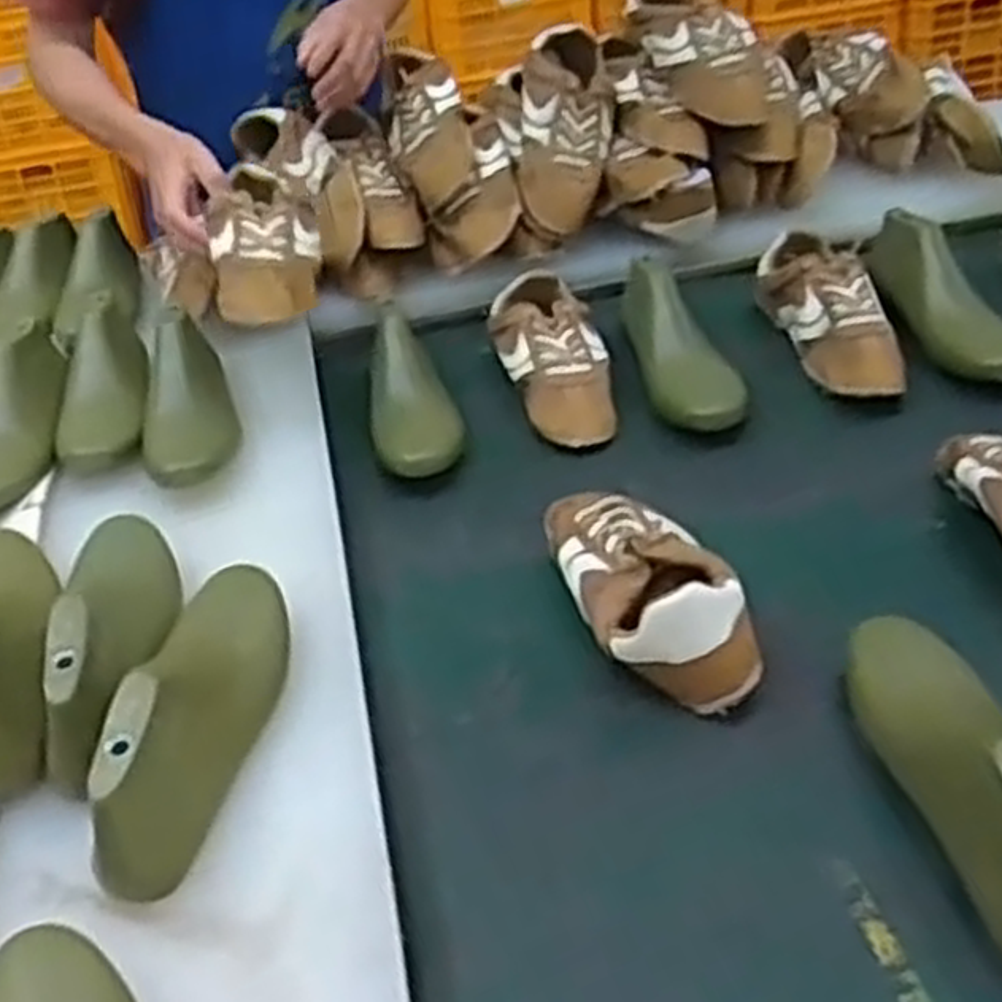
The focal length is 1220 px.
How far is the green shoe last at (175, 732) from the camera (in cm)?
72.2
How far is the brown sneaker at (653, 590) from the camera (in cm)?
83.4
